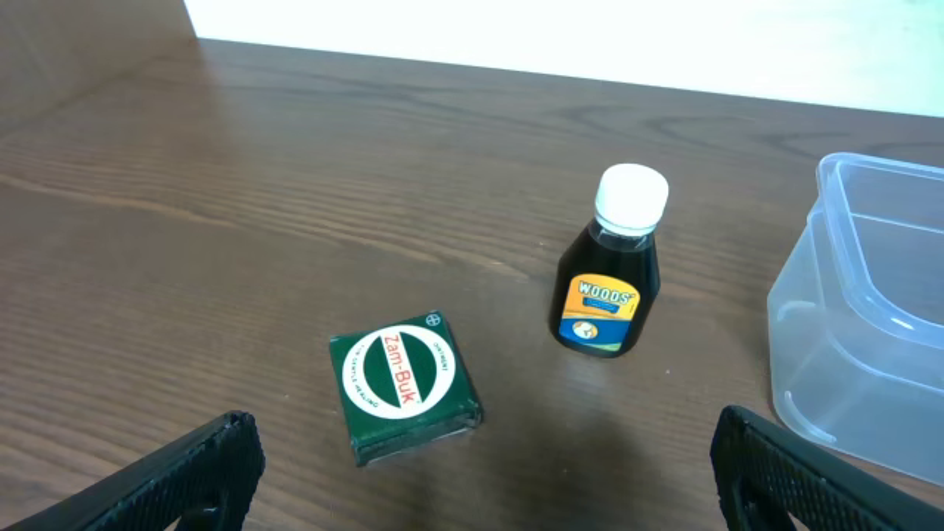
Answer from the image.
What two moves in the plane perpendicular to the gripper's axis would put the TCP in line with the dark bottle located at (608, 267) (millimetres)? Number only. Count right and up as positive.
(66, -32)
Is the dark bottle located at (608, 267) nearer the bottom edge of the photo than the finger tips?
no
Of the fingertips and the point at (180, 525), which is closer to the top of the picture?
the fingertips
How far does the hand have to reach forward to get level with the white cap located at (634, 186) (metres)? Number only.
0.138
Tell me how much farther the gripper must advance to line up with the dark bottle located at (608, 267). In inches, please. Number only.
5.6
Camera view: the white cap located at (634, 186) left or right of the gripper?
right
